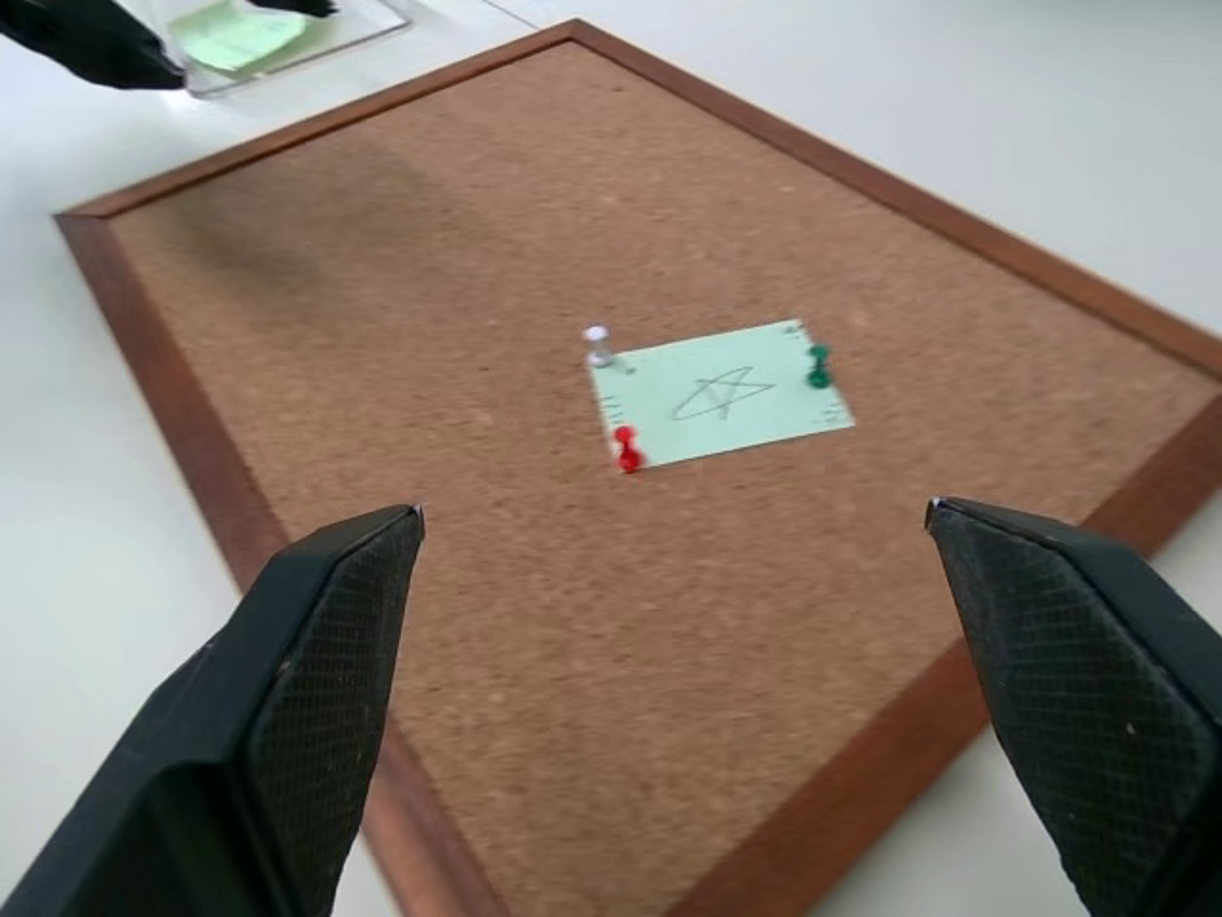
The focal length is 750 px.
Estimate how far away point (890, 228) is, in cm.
29.9
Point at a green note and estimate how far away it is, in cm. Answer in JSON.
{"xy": [716, 392], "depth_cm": 24.8}
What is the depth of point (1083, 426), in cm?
23.2
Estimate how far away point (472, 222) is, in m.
0.32
